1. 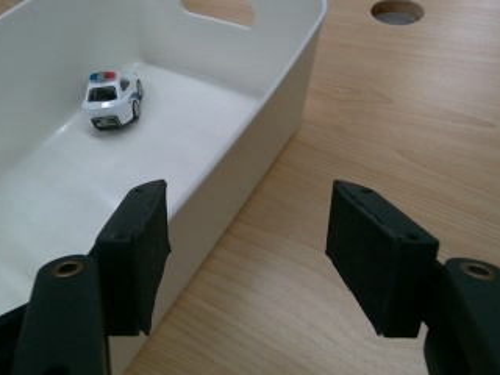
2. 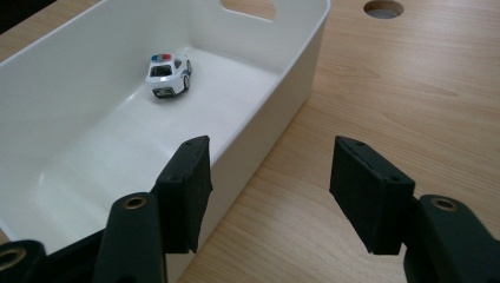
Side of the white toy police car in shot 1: left.
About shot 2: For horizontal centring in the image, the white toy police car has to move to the right.
